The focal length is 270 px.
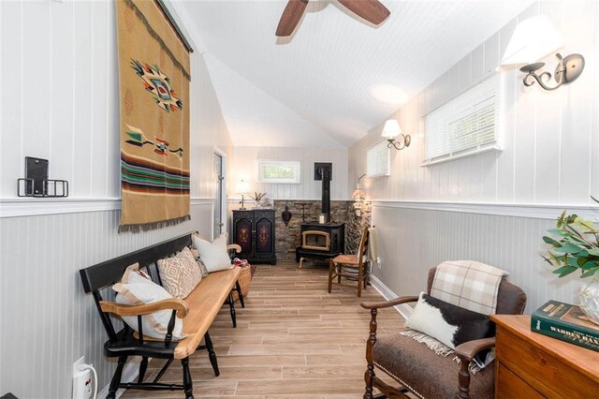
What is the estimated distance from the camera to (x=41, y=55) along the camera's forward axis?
123 centimetres

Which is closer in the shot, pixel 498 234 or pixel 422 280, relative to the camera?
pixel 498 234

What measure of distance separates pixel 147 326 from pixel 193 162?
6.87ft

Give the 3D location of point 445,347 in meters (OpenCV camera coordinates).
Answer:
(0.81, 0.81, 1.49)

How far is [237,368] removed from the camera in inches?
82.4

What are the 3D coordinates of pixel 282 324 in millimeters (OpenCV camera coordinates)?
(-178, 1284, 2785)

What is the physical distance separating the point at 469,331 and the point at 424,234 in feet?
4.42

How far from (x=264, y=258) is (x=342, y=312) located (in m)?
2.48

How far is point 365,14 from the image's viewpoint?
165 centimetres

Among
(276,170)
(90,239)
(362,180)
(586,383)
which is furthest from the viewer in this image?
(276,170)

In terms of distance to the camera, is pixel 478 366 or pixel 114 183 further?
pixel 114 183

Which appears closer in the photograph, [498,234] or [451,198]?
[498,234]

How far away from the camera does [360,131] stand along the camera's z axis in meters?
4.58

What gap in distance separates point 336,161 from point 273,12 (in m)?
3.75

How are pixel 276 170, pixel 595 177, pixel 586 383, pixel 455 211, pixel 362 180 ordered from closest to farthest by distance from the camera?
pixel 586 383 → pixel 595 177 → pixel 455 211 → pixel 362 180 → pixel 276 170

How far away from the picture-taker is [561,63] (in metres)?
1.36

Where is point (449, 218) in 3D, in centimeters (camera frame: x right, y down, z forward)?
(126, 16, 227)

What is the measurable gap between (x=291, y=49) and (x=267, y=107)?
79.9 inches

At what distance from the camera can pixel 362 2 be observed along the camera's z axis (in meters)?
1.56

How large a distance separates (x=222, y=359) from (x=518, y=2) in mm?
3151

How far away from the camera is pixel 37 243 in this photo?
4.09ft

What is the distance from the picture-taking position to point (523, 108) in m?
1.59

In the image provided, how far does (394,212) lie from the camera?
11.2ft
